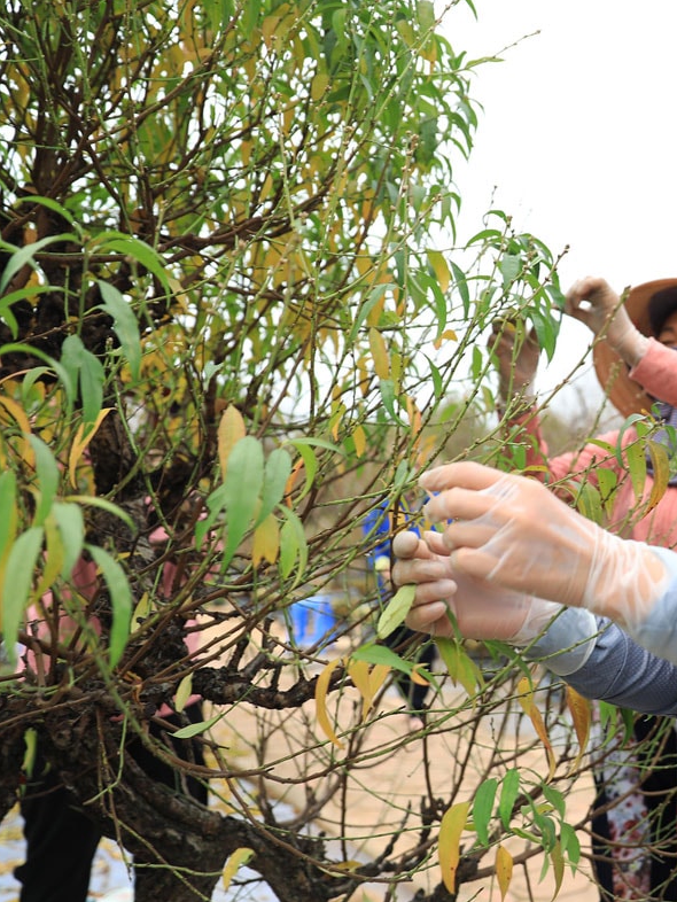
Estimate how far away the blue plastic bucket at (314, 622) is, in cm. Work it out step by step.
Edge pixels: (311, 596), (311, 649)
Actual size ≈ 8.3 cm
Apparent size = 649 − 596 = 53 px
Focal length ≈ 1060 px
Depth = focal length × actual size / apparent size = 1060 × 8.3 / 53 = 166.0 cm
